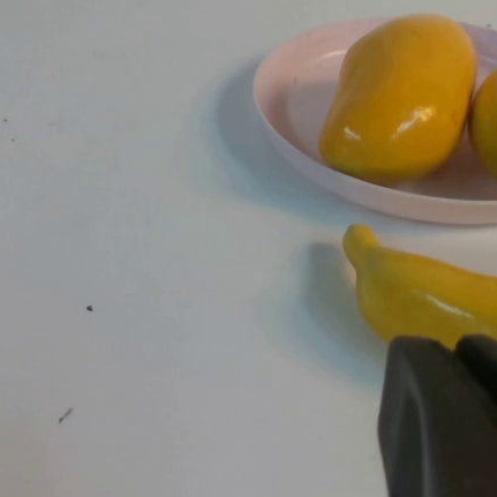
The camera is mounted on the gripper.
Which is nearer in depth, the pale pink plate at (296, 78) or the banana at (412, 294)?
the banana
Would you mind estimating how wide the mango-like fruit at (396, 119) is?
61 mm
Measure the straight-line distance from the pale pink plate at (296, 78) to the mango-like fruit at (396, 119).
113 mm
